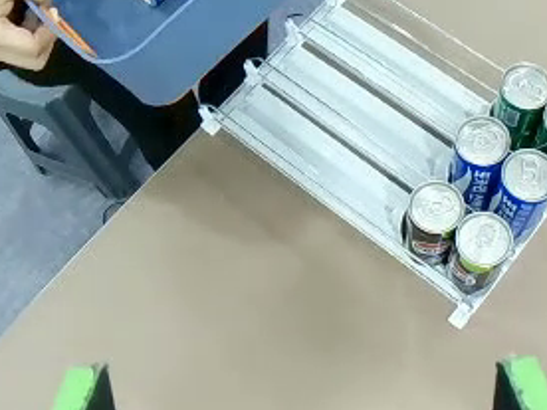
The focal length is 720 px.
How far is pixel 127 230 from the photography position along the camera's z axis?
31.97 inches

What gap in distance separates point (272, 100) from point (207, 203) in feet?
0.477

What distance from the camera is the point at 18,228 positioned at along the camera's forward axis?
1.839 m

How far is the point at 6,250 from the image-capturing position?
182.0 centimetres

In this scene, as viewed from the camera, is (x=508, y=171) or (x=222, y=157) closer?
(x=508, y=171)

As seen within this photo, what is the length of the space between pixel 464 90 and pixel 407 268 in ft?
0.738

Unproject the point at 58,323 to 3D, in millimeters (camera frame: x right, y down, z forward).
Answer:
(-246, 138, 786)

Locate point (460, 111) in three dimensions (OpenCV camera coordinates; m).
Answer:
(0.214, -0.106, 0.792)

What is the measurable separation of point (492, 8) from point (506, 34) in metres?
0.042

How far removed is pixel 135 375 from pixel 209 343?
8.9cm

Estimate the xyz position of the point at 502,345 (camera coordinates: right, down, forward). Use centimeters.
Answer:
(23.5, 14.8, 70.2)

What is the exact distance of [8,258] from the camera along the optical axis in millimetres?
1811

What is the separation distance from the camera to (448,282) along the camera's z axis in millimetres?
720

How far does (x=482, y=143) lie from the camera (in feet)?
2.074

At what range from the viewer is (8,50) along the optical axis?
56.5 cm

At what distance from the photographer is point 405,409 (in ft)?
2.287

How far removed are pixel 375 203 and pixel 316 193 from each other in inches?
2.63

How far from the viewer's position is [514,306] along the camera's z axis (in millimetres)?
715

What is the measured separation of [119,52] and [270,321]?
32.0cm
